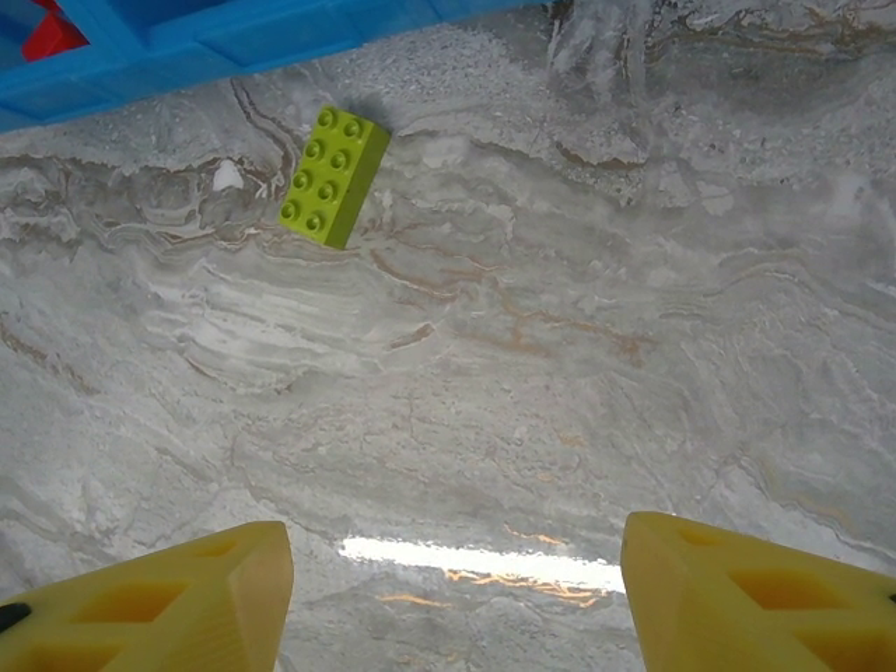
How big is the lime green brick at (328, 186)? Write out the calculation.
Real size ≈ 6.2 cm
Endpoints: (307, 237), (358, 117)
Apparent size = √((358 − 307)² + (237 − 117)²) = 130 px
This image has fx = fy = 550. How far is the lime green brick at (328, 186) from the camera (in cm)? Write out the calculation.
Distance from the camera = focal length × real size / apparent size = 550 × 6.2 / 130 = 26.2 cm
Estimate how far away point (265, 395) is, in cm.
30.2
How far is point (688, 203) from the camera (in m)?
0.23
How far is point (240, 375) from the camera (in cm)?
30.8
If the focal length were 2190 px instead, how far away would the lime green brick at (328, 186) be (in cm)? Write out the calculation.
Distance from the camera = focal length × real size / apparent size = 2190 × 6.2 / 130 = 104.4 cm
